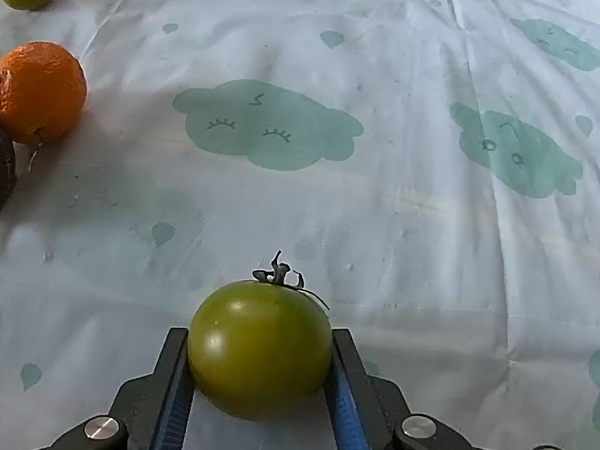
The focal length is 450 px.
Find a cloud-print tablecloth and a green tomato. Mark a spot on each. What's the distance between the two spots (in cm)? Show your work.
Cloud-print tablecloth: at (406, 95), depth ≈ 18.1 cm
Green tomato: at (260, 359), depth ≈ 9.7 cm
Difference across the image ≈ 10.7 cm
Depth difference = 18.1 − 9.7 = 8.4 cm
Straight-line distance = √(difference across the image² + depth difference²) = √(10.7² + 8.4²) = 13.6 cm
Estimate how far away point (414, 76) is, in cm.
18.8
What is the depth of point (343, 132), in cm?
16.9
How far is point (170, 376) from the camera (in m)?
0.093
